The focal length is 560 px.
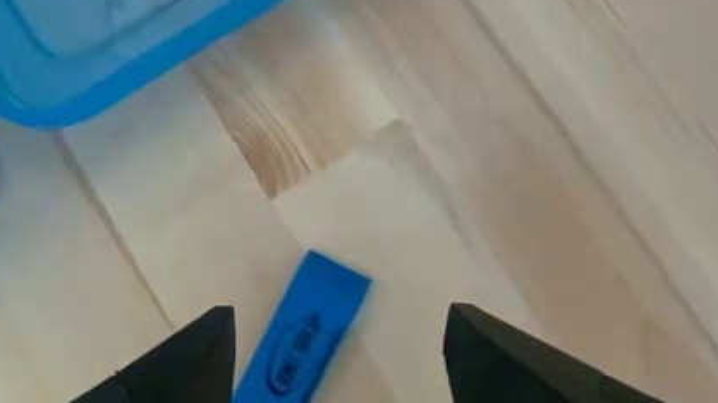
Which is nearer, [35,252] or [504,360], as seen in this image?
[504,360]

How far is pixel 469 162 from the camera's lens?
163 millimetres

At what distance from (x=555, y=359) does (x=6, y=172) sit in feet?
0.54

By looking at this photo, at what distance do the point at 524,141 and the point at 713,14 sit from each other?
0.200 ft

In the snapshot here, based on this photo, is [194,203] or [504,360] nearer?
[504,360]

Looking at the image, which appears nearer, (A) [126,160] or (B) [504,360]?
(B) [504,360]

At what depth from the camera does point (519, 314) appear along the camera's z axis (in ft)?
0.52

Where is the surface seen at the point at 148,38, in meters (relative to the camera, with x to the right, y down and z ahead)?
(-0.061, -0.047, 0.156)

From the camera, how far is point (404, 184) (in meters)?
0.16

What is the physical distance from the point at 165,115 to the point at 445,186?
3.40 inches

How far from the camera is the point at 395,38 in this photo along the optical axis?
16.8cm

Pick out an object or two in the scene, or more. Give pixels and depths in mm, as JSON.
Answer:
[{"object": "small blue eraser", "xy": [304, 345], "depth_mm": 150}, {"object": "desk", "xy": [559, 127], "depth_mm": 164}]

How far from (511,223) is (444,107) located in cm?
3.8

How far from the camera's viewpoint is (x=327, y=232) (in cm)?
16.1

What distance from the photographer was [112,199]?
0.16 meters

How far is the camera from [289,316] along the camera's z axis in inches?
5.95

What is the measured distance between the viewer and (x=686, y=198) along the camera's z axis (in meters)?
0.16

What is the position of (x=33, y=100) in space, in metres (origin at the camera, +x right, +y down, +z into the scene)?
(-0.088, -0.028, 0.141)
